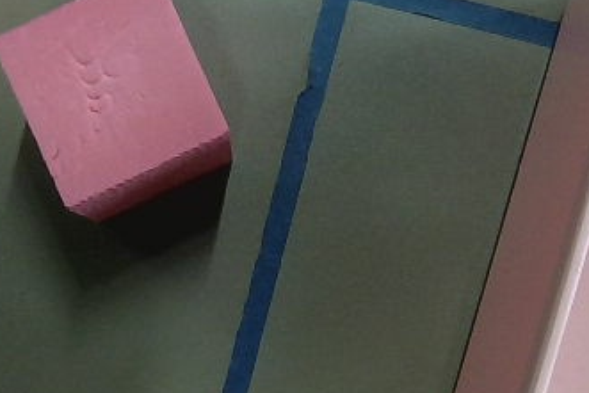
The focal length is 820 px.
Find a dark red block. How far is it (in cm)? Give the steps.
Location: (114, 91)
Opposite edges: (33, 133), (198, 59)
Size in the image = √((198 - 33)² + (133 - 59)²) = 181 px
Real size ≈ 6.1 cm
Depth = focal length · real size / size in the image = 820 · 6.1 / 181 = 27.6 cm
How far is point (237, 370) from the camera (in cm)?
33.5
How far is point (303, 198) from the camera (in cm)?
33.3
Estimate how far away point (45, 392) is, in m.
0.337
